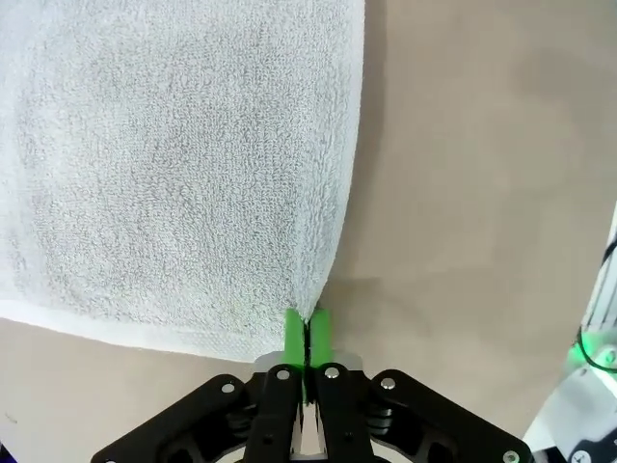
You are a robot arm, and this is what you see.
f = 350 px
The tan tabletop at x=482, y=193 has a depth from the camera of 13.9 cm.
Looking through the camera, the cream-white towel at x=174, y=164 is about 14.2 cm away.
Between the spot at x=370, y=407 and the spot at x=530, y=157, the more distant from the lens is the spot at x=530, y=157.
In this image, the depth of the spot at x=530, y=226 is roughly 14.3 cm.
Of the spot at x=255, y=56 and the spot at x=377, y=233, nearest the camera position is the spot at x=255, y=56.
